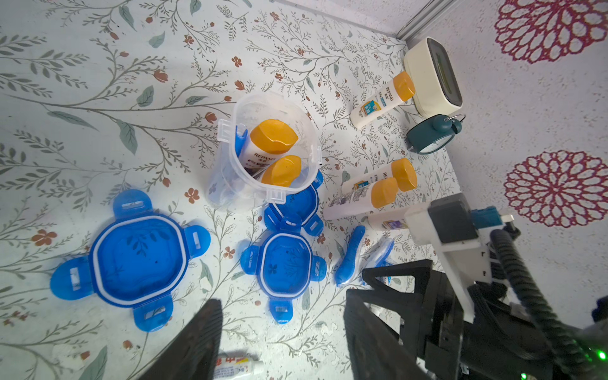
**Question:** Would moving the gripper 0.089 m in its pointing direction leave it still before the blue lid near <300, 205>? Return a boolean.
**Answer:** True

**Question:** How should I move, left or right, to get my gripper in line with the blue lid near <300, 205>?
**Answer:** Right, judging by the image.

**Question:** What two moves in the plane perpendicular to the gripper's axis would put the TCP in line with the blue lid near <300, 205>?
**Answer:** Shift 0.017 m to the right and 0.076 m down.

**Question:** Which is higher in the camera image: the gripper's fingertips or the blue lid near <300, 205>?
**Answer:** In the camera image, the blue lid near <300, 205> appears higher than the gripper's fingertips.

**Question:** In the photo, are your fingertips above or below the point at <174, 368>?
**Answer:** In the photo, the fingertips are above the point at <174, 368>.

